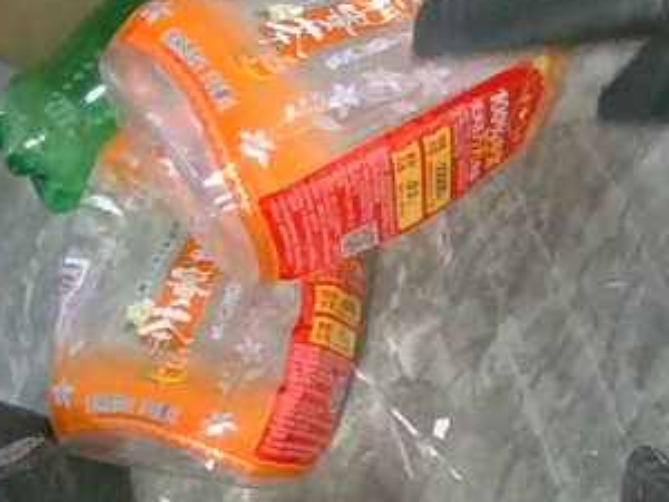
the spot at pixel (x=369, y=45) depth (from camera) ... 32 centimetres
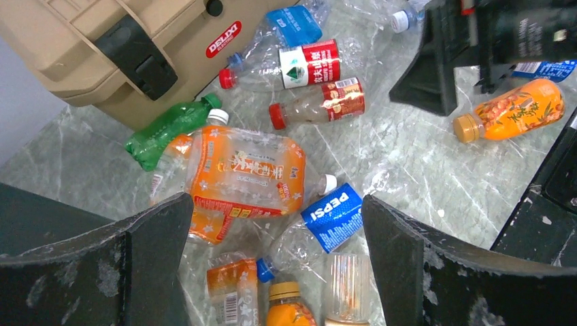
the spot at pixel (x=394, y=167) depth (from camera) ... 43 centimetres
